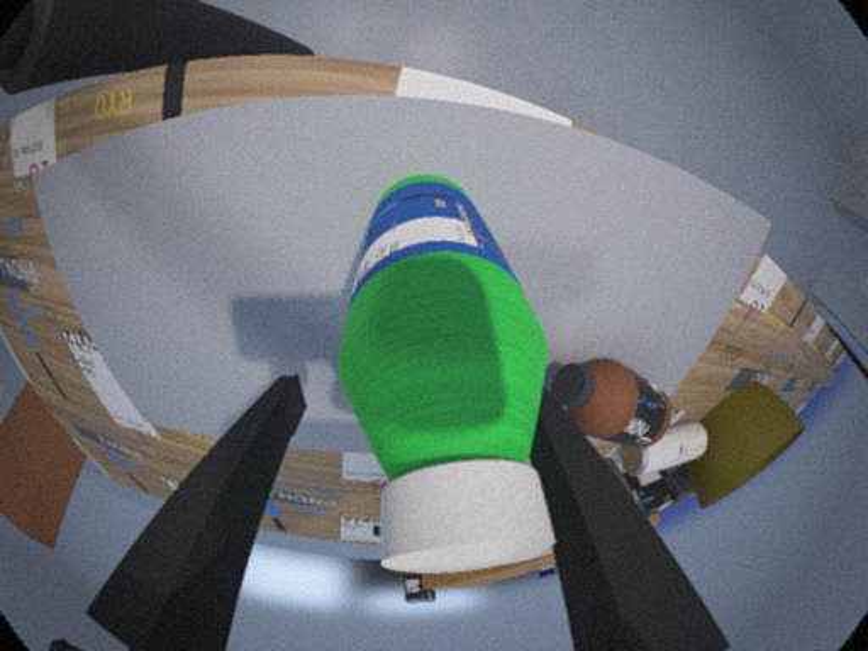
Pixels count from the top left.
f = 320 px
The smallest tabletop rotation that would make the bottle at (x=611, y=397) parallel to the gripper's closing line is 32 deg.
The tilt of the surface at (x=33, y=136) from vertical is 90 deg.
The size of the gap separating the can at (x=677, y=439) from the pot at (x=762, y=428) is 1.8 cm.
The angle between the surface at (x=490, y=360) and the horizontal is 65 deg.
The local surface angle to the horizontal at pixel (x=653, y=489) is 90 deg.
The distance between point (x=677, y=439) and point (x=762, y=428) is 14.0 cm.
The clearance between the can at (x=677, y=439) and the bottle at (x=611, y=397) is 7.8 cm.
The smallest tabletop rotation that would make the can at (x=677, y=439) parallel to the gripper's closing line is 6 deg.
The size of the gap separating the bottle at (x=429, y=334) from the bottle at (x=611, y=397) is 10.4 cm.
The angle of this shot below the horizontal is 51 deg.
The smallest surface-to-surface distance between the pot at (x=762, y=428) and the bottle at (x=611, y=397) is 21.4 cm.
